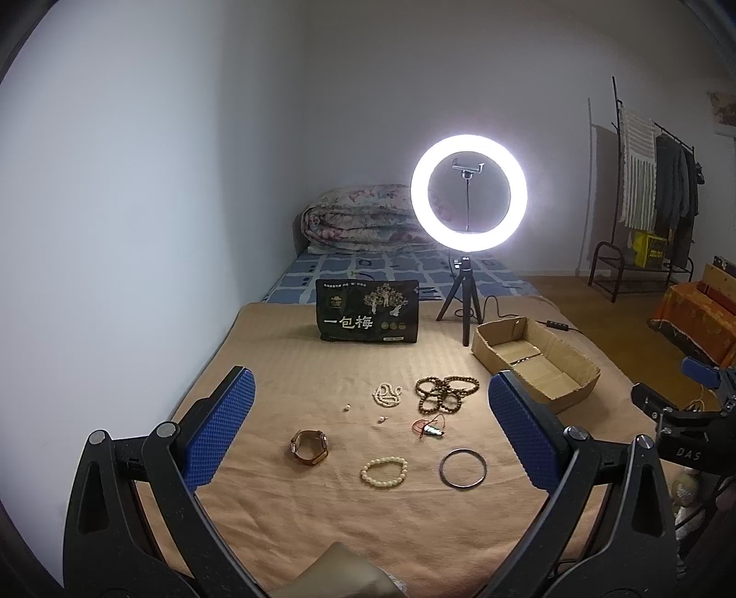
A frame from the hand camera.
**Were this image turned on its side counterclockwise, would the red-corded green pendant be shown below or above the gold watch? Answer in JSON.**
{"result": "above"}

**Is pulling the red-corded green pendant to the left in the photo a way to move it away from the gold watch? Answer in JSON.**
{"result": "no"}

